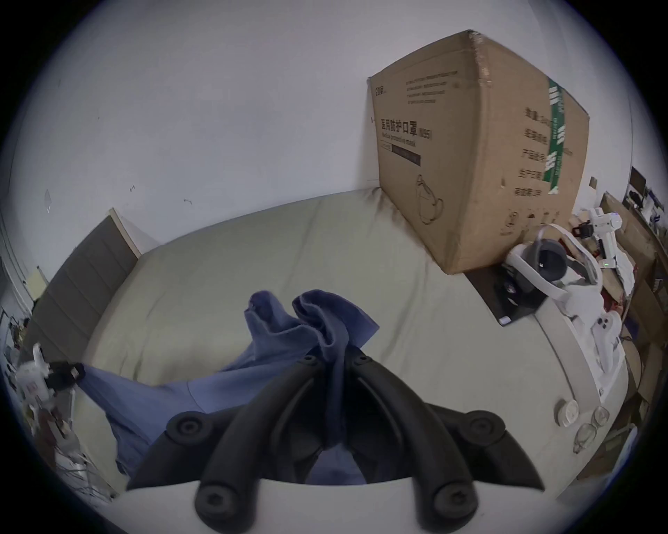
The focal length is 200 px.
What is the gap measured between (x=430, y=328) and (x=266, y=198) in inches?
33.09

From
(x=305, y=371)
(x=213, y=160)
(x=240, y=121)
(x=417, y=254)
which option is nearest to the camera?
(x=305, y=371)

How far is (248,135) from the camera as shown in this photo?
2.133ft

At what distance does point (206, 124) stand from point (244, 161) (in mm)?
252

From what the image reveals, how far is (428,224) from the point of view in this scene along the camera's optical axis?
0.48 m

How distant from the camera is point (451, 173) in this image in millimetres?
325

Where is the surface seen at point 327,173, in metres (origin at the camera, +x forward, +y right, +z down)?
(0.817, -0.030, -0.417)

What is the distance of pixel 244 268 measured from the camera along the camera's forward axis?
544mm

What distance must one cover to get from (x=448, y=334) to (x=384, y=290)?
0.16 meters

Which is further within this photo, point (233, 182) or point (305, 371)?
point (233, 182)

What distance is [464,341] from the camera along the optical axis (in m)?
0.29

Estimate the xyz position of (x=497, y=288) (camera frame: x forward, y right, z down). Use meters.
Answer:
(0.354, 0.379, 0.050)

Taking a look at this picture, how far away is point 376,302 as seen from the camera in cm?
39.1

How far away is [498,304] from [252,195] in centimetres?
98.2

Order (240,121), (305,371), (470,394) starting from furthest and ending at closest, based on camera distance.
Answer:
(240,121), (470,394), (305,371)

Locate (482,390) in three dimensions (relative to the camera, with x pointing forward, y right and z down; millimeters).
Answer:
(219, 242, 201)

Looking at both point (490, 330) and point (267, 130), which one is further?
point (267, 130)

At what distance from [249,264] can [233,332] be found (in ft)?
0.77

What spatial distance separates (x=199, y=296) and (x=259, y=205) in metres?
0.54

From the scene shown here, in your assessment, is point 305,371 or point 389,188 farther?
point 389,188

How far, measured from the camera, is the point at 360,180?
0.86 meters

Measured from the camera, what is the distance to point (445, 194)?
370 millimetres

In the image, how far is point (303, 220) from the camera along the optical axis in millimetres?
701
